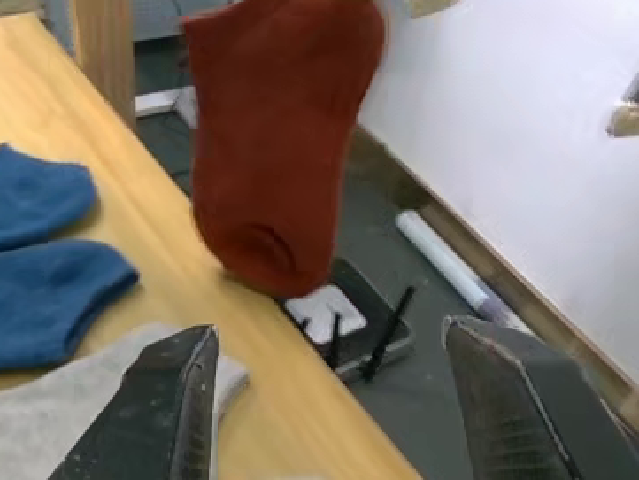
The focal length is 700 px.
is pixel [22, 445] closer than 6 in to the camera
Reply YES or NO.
NO
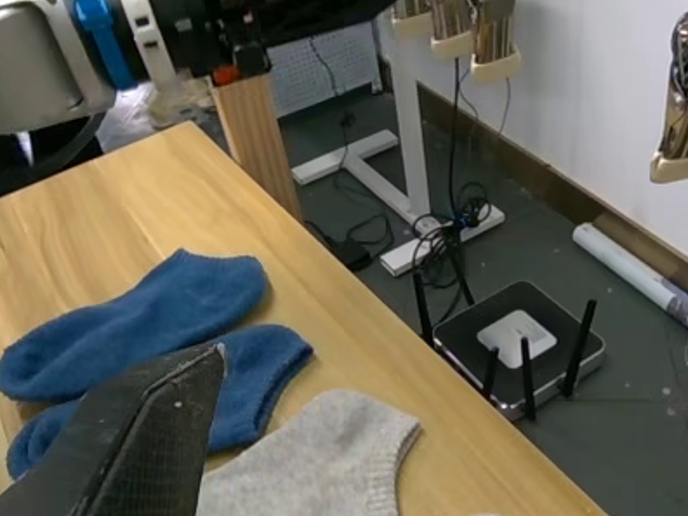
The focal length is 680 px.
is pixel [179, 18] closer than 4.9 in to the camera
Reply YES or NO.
NO
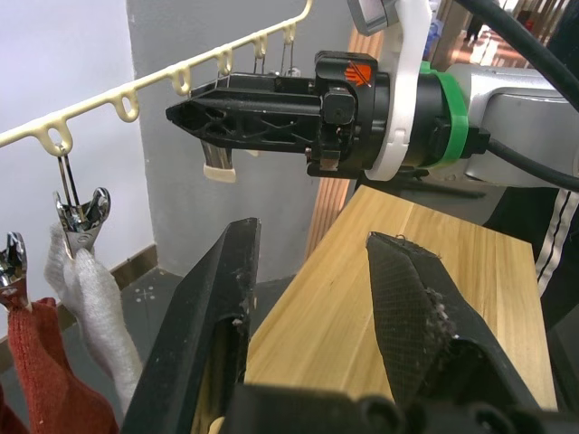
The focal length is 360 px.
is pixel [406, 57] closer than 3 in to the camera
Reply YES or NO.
NO
